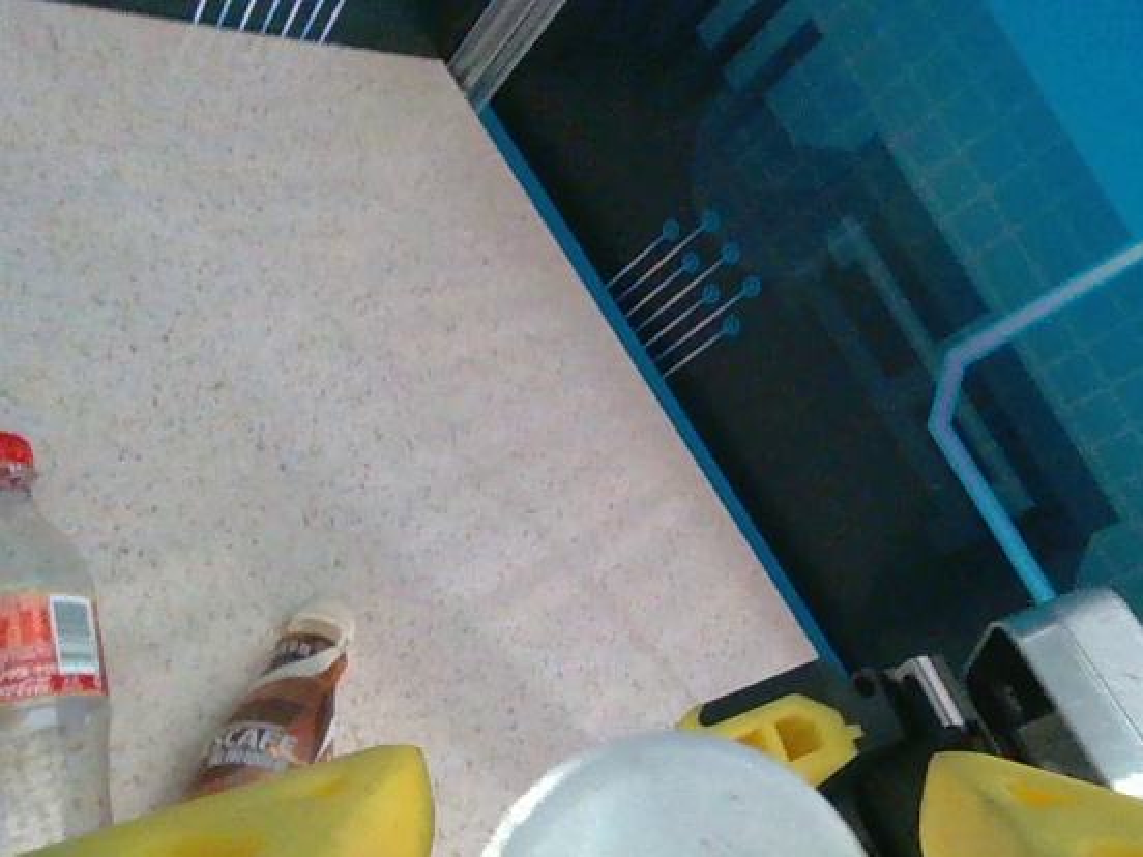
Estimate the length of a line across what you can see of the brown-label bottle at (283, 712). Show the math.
Actual span ≈ 4.6 cm
Edge pixels: (249, 690), (331, 743)
Apparent span = √((331 − 249)² + (743 − 690)²) = 98 px
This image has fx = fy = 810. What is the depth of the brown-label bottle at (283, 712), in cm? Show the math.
Distance = focal length × actual span / apparent span = 810 × 4.6 / 98 = 38.0 cm
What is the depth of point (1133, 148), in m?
0.571
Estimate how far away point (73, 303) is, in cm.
44.2
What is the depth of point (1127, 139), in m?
0.571
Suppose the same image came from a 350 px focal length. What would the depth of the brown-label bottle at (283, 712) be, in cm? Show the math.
Distance = focal length × actual span / apparent span = 350 × 4.6 / 98 = 16.4 cm
